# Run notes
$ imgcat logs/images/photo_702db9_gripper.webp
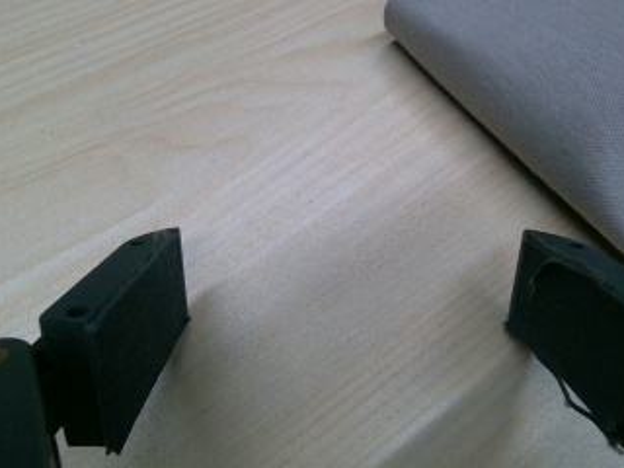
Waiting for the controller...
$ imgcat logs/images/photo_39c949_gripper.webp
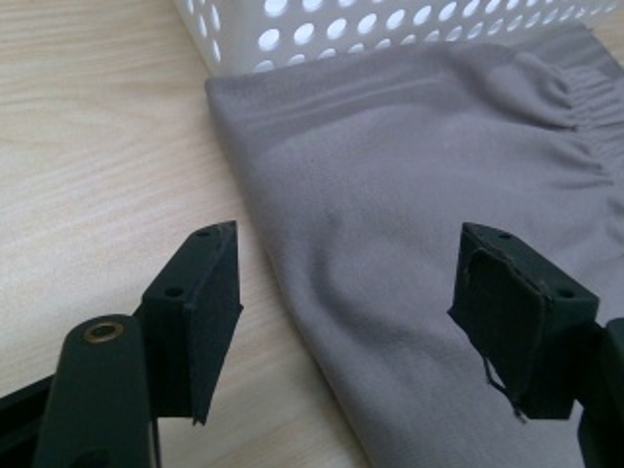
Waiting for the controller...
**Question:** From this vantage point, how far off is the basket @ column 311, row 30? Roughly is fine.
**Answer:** In this image, the depth of the basket @ column 311, row 30 is roughly 162 millimeters.

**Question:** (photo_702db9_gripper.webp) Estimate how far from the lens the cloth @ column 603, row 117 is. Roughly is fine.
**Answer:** The distance between the lens and the cloth @ column 603, row 117 is 102 millimeters.

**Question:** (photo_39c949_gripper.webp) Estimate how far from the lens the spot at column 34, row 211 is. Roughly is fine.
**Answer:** Measured from the camera, the spot at column 34, row 211 is 152 millimeters away.

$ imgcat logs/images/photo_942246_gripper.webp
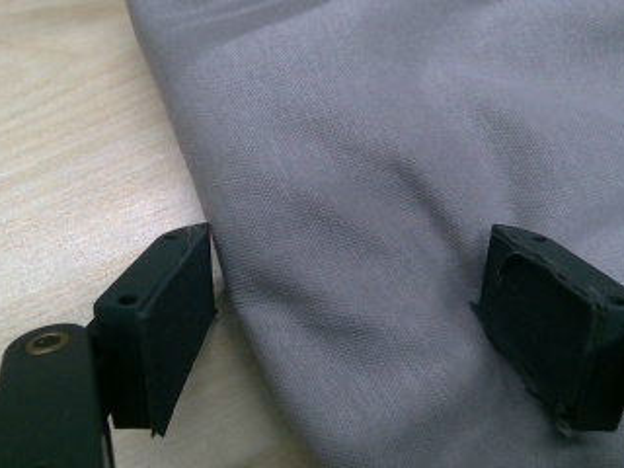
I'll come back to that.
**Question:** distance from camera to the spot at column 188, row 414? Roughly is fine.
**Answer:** Relative to the camera, the spot at column 188, row 414 sits at a depth of 98 millimeters.

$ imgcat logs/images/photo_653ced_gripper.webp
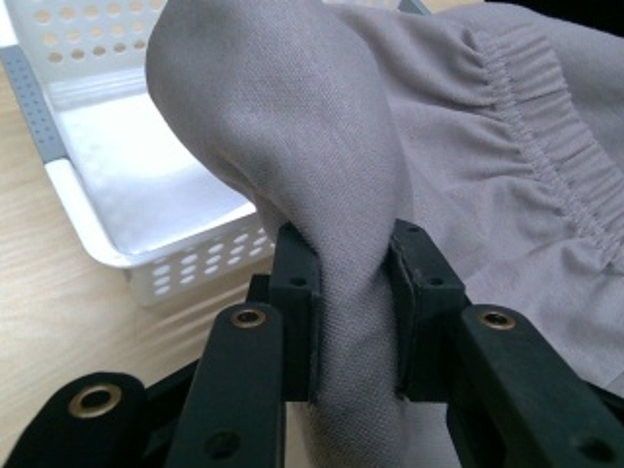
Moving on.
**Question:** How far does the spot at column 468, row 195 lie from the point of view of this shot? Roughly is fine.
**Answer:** In camera coordinates, the spot at column 468, row 195 has a depth of 173 millimeters.

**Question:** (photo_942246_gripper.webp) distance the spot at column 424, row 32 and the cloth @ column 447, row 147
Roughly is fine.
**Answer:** A straight line from the spot at column 424, row 32 to the cloth @ column 447, row 147 would be 41 millimeters long.

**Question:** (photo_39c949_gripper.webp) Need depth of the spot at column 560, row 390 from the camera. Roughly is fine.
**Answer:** The camera is separated from the spot at column 560, row 390 by 76 millimeters.

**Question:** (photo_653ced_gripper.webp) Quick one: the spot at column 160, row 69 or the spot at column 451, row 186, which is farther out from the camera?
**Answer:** Between the spot at column 451, row 186 and the spot at column 160, row 69, the more distant from the lens is the spot at column 451, row 186.

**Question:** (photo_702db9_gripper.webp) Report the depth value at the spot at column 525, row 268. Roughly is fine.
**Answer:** The depth of the spot at column 525, row 268 is 86 millimeters.

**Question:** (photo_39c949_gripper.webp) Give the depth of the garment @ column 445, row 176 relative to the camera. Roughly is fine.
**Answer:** Seen from the camera, the garment @ column 445, row 176 lies at a depth of 182 millimeters.

